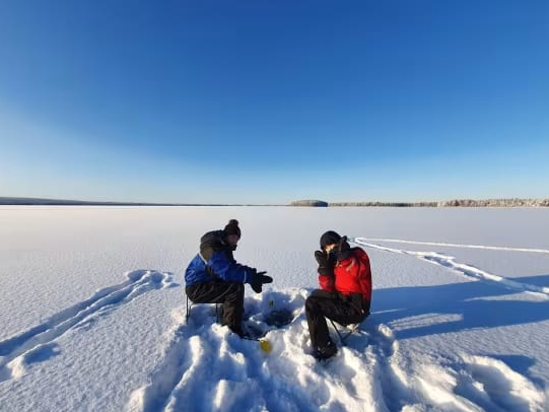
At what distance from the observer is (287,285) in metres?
5.15

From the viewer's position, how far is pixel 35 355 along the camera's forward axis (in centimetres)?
282

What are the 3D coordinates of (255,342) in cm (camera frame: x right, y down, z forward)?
(-22, 152, 307)

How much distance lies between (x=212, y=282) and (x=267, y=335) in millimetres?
923

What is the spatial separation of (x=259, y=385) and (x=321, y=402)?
53 centimetres

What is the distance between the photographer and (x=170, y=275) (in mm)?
5817

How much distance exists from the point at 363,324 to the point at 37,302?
15.8 feet

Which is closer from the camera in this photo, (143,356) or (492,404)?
(492,404)

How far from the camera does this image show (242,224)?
19.3m

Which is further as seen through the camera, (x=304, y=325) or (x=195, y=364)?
(x=304, y=325)

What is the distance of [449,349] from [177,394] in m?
2.76

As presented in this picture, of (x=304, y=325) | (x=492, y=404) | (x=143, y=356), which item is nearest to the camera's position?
(x=492, y=404)

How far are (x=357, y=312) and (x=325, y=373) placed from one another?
689mm

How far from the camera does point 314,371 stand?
2.55 meters

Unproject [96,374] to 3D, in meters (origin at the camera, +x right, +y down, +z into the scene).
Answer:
(-1.65, 1.58, 2.55)

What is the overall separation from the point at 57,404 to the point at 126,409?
602 mm

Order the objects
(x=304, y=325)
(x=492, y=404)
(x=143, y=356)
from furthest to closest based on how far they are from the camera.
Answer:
(x=304, y=325)
(x=143, y=356)
(x=492, y=404)

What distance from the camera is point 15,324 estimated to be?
3501mm

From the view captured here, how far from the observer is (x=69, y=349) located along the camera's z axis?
2960 mm

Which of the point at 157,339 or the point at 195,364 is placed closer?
the point at 195,364

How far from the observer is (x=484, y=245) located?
32.6 feet

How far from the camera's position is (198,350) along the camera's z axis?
285 cm

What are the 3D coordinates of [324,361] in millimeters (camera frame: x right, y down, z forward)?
(481, 1529, 2731)
